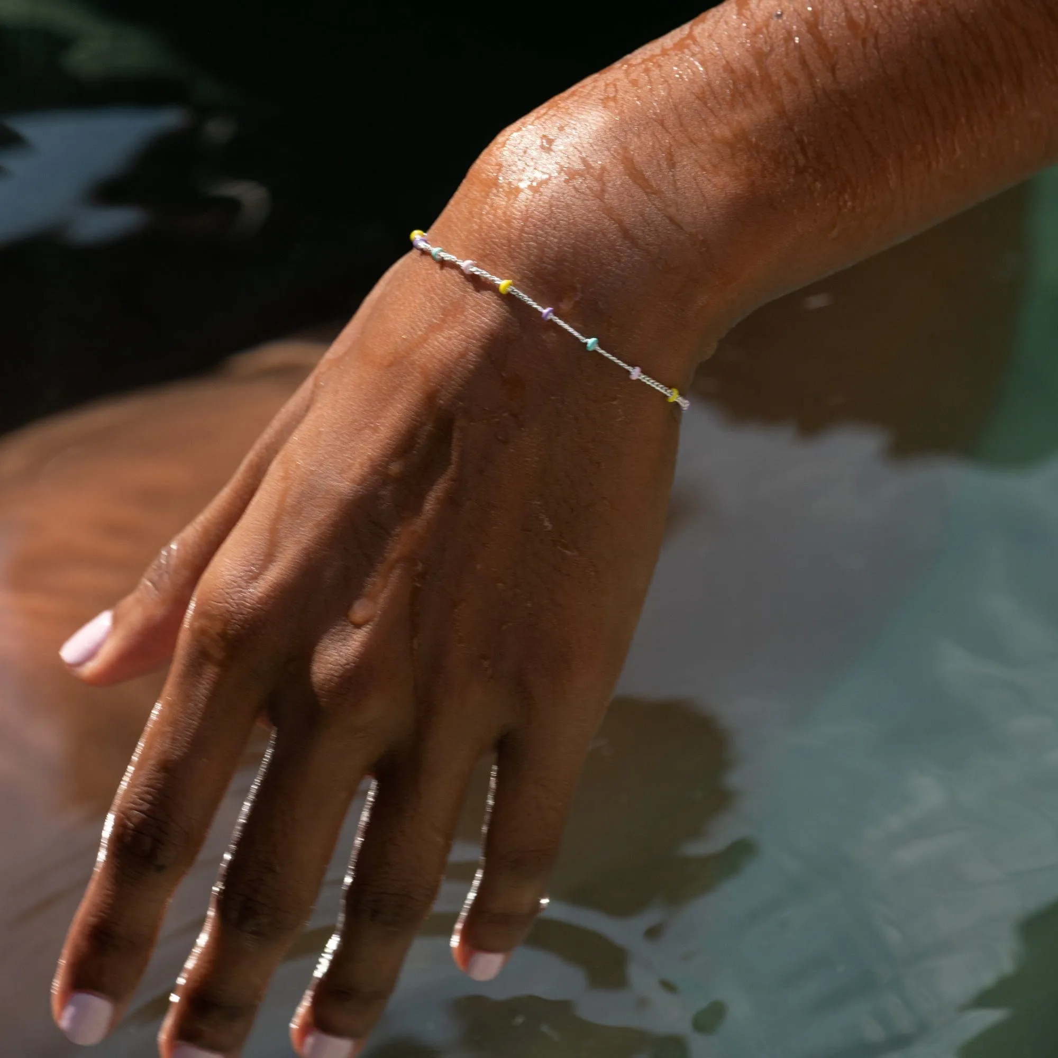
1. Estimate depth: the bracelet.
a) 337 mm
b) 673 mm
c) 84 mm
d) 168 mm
a) 337 mm
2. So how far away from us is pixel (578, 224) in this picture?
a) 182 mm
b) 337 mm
b) 337 mm
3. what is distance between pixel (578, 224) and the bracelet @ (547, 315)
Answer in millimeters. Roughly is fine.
17 mm
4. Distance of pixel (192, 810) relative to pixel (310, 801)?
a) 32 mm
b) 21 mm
b) 21 mm
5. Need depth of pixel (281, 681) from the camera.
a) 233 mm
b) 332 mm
b) 332 mm
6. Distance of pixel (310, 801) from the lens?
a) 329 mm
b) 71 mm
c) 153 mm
a) 329 mm
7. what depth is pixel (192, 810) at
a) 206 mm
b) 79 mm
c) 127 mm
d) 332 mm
d) 332 mm
